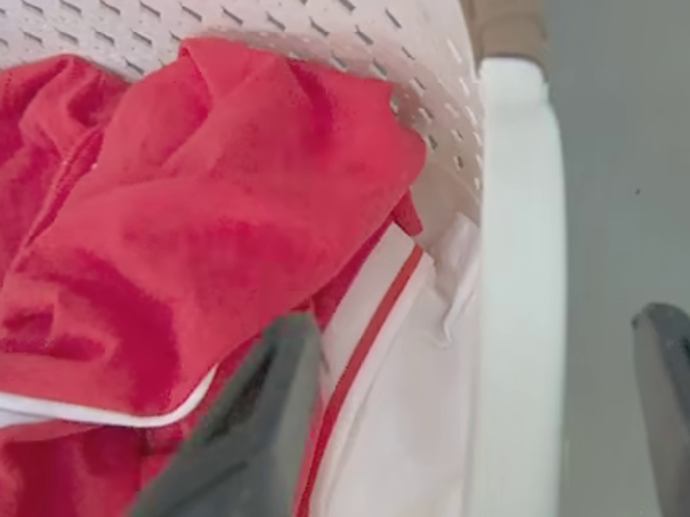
What is the distance between the camera and point (162, 213)? approx. 18.3 centimeters
what depth is point (674, 104) at approx. 23.0 centimeters
Okay, how far behind point (15, 450) does point (663, 109) sit? approx. 4.5 centimeters
